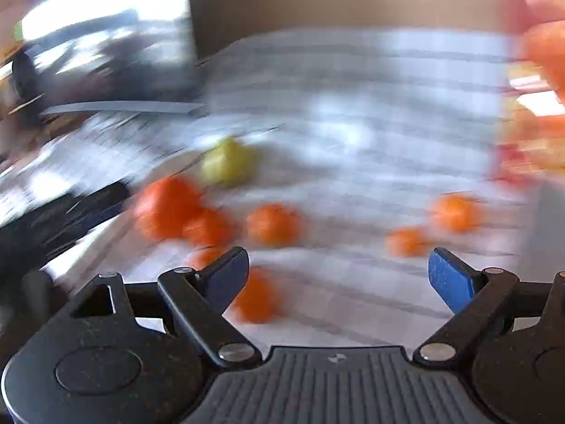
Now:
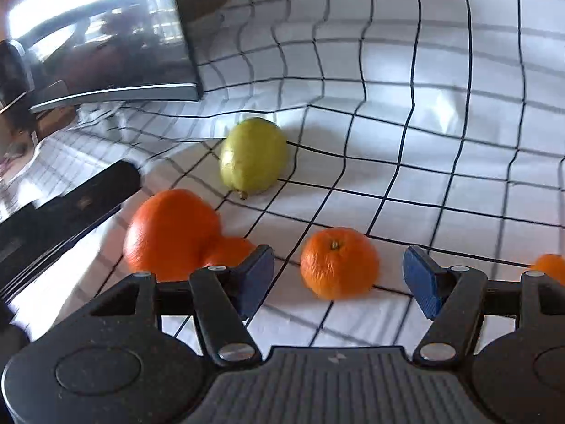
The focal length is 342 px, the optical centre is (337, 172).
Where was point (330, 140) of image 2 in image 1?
[285, 155]
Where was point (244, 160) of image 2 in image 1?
[226, 161]
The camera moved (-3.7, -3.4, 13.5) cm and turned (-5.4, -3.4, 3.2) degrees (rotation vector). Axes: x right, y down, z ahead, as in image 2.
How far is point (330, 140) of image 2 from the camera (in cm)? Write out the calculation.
Match in image 1: (285, 155)
Lens distortion: small
With the camera's turn undone = (285, 155) rotated by (5.4, 3.4, -3.2) degrees = (303, 125)
Parallax in x = 303 − 330 = -27 px
Pixels from centre = 303 − 337 = -34 px
Depth = (focal length × move right − pixels from centre × move ahead) ÷ parallax = (342 × (-3.7) − (-34) × 13.5) ÷ (-27) = (-1265.4 − (-459)) ÷ (-27) = -806.4 ÷ (-27) = 29.9 cm
